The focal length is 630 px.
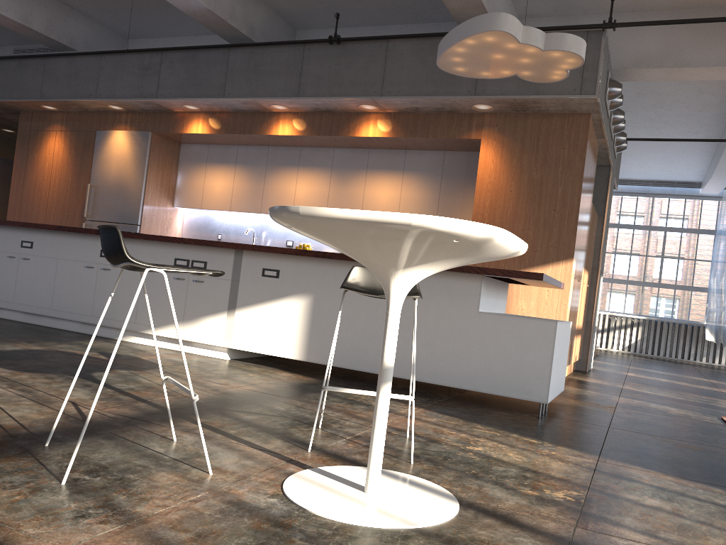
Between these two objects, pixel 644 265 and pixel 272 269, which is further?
pixel 644 265

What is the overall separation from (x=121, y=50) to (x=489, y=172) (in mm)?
4870

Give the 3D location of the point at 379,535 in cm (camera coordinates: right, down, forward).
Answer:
(-3, 73, 185)

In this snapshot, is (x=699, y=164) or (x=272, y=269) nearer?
(x=272, y=269)

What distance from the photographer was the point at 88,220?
8606 millimetres

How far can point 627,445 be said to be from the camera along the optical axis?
365cm

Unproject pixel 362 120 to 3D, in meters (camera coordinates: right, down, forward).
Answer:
(-0.31, -1.88, 7.15)

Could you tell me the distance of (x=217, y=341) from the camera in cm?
518

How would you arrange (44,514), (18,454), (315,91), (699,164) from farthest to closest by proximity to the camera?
(699,164), (315,91), (18,454), (44,514)

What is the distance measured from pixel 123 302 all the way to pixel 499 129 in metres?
4.05

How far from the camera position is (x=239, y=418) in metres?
3.14

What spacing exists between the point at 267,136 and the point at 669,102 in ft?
19.2

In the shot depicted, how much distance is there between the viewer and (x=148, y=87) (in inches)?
304

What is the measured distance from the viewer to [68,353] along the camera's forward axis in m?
4.55

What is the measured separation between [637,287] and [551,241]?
9.31 meters

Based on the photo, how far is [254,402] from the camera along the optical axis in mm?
3597

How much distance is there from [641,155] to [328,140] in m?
7.41

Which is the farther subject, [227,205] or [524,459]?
[227,205]

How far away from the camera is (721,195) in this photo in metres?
14.1

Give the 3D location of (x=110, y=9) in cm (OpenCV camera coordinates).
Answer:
(-367, -364, 826)

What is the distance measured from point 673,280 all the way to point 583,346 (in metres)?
7.30

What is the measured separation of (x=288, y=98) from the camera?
6.95 metres

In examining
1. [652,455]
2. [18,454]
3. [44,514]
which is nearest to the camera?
[44,514]
